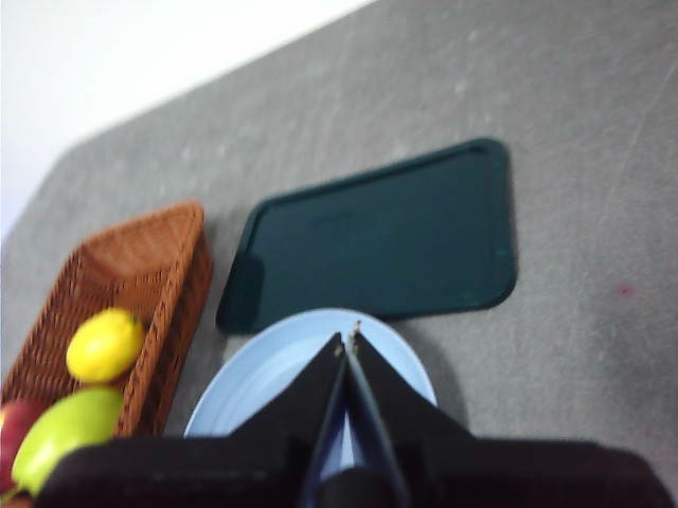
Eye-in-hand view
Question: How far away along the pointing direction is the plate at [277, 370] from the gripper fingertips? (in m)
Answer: 0.210

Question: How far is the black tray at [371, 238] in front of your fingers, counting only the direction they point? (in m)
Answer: 0.277

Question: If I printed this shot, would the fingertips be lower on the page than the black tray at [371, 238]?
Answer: yes

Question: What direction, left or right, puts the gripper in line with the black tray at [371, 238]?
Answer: right

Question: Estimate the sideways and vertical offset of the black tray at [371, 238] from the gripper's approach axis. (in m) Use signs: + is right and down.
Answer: 0.020, 0.063

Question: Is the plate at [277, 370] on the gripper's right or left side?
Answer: left

